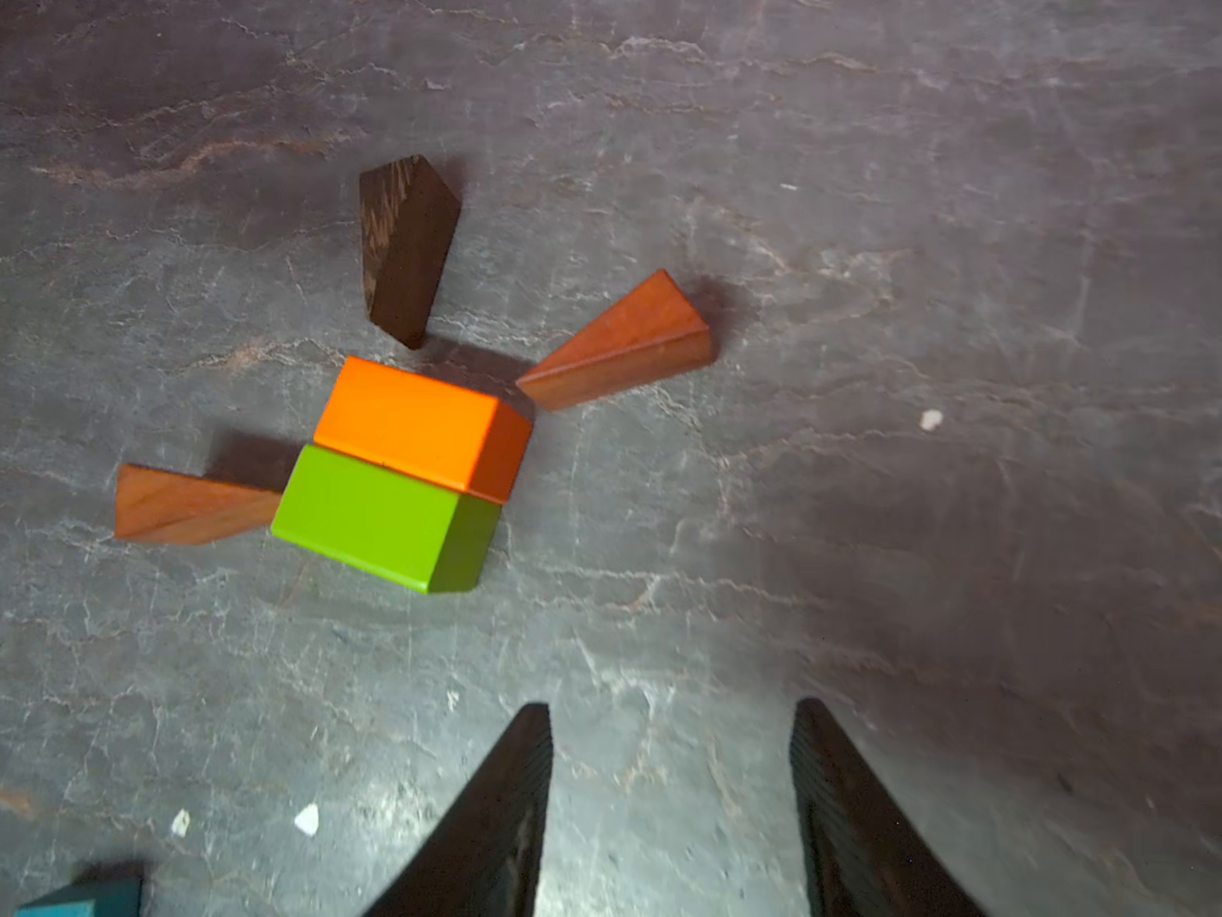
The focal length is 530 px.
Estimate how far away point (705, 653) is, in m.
0.17
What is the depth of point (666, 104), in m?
0.22
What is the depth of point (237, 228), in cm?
24.2
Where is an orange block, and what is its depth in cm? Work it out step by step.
Position in the image: (401, 420)
Opposite edges: (331, 396), (520, 459)
Apparent size = √((520 - 331)² + (459 - 396)²) = 199 px
True size ≈ 6.5 cm
Depth = focal length · true size / apparent size = 530 · 6.5 / 199 = 17.3 cm
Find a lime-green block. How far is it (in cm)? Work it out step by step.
Position in the image: (401, 528)
Opposite edges: (284, 491), (485, 556)
Apparent size = √((485 - 284)² + (556 - 491)²) = 211 px
True size ≈ 6.7 cm
Depth = focal length · true size / apparent size = 530 · 6.7 / 211 = 16.8 cm
